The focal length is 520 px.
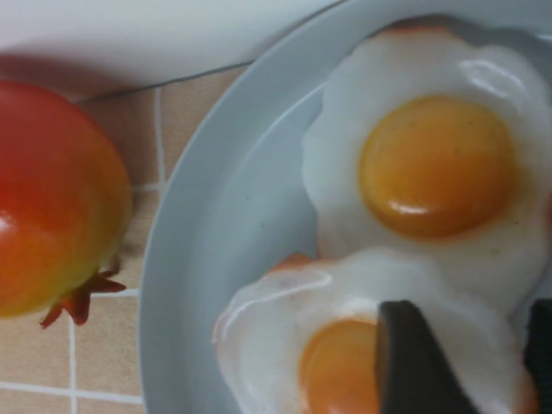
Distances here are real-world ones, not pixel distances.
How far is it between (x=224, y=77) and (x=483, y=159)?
3.82 inches

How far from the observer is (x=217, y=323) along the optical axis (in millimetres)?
170

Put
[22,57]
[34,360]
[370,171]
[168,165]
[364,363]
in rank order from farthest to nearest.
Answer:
[34,360], [168,165], [22,57], [370,171], [364,363]

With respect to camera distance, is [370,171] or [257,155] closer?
[370,171]

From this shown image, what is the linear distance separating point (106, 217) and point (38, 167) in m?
0.03

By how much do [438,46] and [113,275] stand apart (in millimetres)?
148

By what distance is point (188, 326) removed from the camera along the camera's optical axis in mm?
186

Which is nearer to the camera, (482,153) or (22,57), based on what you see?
(482,153)

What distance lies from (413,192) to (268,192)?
0.05 meters

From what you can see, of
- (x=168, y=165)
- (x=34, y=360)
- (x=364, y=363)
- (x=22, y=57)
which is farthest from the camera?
(x=34, y=360)

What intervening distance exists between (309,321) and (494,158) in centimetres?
6.5

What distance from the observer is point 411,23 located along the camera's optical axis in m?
0.15

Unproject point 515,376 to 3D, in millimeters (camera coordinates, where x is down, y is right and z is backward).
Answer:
(36, 51, -112)

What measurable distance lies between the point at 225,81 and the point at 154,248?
0.215ft

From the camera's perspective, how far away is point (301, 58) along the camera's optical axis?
16.0cm

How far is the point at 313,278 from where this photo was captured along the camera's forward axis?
0.14 meters

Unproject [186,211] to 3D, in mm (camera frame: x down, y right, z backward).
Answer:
(2, -32, -182)

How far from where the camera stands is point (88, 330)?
21.7 cm

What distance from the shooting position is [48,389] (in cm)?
22.6

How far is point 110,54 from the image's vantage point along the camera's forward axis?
17.5 centimetres

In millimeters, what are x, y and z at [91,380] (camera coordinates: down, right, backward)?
(72, -76, -214)

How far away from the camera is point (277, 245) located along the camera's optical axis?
0.18 metres

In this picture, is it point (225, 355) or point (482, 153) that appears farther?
point (225, 355)
